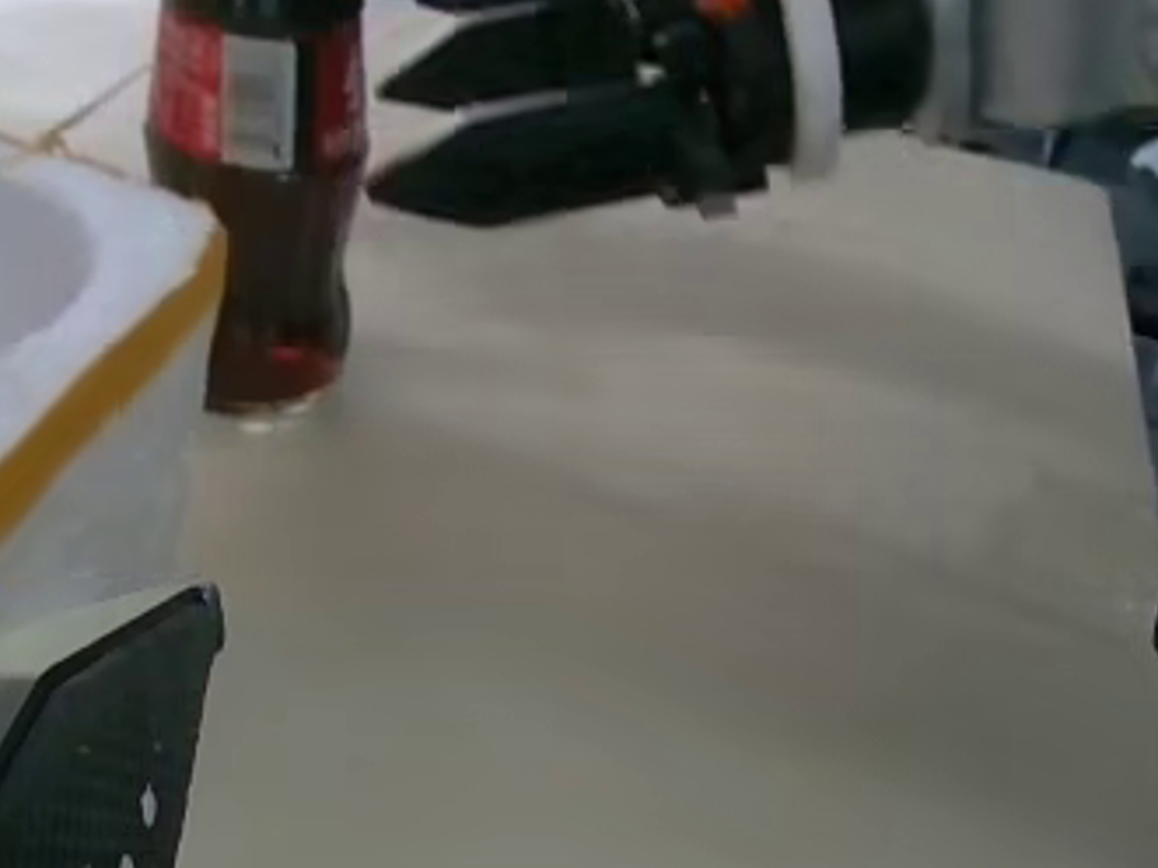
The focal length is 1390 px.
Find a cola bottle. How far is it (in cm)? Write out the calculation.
Position in the image: (260, 40)
Edge pixels: (159, 49), (358, 49)
Apparent span = 358 − 159 = 199 px
True span ≈ 5.1 cm
Distance from the camera = focal length × true span ÷ apparent span = 1390 × 5.1 ÷ 199 = 35.6 cm
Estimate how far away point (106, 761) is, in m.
0.08
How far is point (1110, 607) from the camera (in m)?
0.39
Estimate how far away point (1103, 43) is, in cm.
34.3
